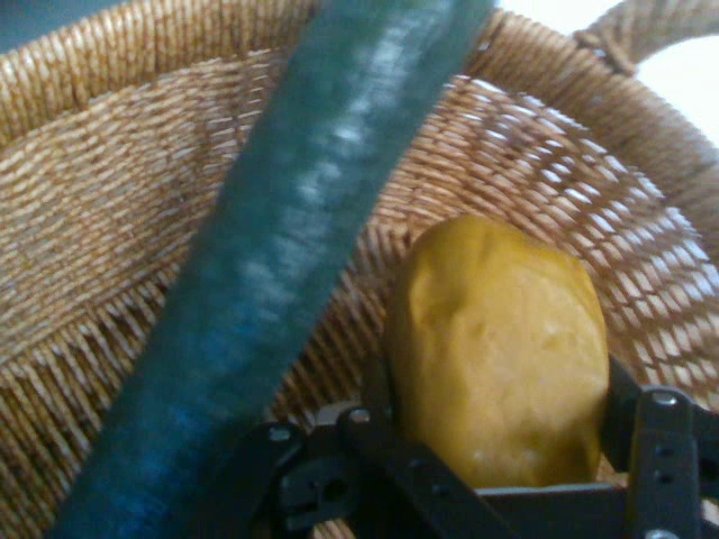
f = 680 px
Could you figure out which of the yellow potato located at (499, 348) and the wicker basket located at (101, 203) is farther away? wicker basket
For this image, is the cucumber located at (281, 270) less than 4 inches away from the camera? Nope
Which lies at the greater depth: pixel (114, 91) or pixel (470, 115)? pixel (470, 115)
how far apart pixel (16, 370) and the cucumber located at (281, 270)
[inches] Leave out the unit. 4.2
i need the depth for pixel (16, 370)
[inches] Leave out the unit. 8.2
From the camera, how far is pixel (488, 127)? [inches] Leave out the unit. 8.9
